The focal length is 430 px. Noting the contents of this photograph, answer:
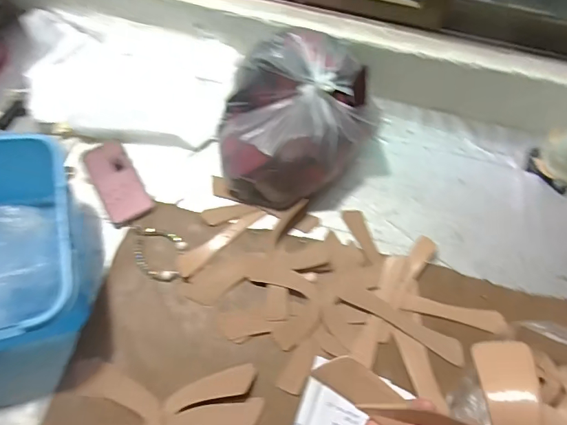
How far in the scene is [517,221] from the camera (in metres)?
0.730

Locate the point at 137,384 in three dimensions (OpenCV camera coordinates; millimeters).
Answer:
(-194, 229, 576)

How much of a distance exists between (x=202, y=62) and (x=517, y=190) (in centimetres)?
60.8

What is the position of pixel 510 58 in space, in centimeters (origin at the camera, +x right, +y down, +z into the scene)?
(38.1, -25.8, 72.4)

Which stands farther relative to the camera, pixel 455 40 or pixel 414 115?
pixel 414 115

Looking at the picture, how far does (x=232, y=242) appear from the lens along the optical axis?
685 millimetres

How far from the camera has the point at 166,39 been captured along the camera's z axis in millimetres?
823

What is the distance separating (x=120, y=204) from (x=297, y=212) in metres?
0.289

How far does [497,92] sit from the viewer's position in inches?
30.23

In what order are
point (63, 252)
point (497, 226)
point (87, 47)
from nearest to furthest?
point (63, 252) → point (497, 226) → point (87, 47)

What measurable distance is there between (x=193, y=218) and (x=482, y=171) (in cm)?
51.6

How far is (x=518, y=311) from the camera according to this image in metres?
0.653

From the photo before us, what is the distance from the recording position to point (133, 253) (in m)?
0.665

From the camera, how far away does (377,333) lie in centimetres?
63.0

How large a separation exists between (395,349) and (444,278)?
137 mm

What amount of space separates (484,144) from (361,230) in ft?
1.021

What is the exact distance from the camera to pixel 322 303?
2.094 feet

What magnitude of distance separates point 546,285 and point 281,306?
42.7 centimetres

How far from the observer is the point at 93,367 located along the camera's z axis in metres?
0.598

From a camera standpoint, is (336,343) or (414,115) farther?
(414,115)

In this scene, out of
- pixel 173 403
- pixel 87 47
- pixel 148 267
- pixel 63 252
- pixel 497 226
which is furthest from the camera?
pixel 87 47

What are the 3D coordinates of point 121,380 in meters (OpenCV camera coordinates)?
(-0.215, 0.223, 0.573)

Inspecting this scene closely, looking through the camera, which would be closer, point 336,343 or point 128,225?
point 336,343
